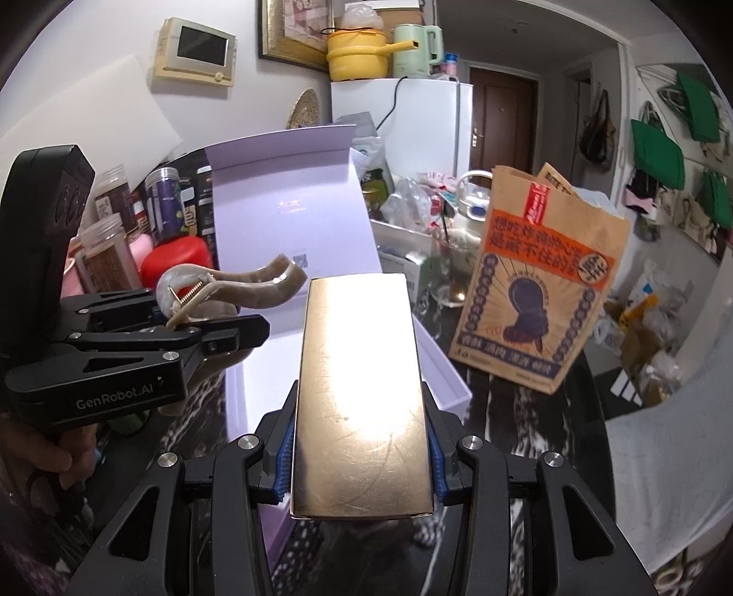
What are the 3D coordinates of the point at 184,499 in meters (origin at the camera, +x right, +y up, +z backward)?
(-0.050, -0.052, -0.055)

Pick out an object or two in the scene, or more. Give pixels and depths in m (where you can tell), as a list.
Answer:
- brown paper bag (536, 293): 0.251 m
- black marble tabletop (517, 412): 0.280 m
- white fridge (412, 123): 0.812 m
- pale green kettle (410, 63)
- yellow pot (358, 52)

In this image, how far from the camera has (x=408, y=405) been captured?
8.9 cm

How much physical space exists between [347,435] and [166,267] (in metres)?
0.311

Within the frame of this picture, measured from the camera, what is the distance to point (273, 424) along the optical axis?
88mm

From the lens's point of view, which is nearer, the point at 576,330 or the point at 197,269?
the point at 197,269

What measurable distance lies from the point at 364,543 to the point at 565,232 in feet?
1.082

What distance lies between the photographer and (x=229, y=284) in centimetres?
13.5

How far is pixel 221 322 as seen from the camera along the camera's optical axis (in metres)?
0.132

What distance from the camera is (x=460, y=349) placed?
335 mm

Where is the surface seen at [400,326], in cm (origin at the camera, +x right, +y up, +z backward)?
(1.5, -0.5, -10.9)

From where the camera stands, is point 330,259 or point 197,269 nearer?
point 197,269

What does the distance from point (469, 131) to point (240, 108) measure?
0.740 metres

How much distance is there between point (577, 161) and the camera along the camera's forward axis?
6.193 ft

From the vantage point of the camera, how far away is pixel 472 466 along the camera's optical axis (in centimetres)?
6.9

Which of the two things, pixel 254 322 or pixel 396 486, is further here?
pixel 254 322

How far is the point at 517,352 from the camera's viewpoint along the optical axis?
0.293 metres

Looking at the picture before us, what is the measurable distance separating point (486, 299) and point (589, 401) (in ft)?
0.718
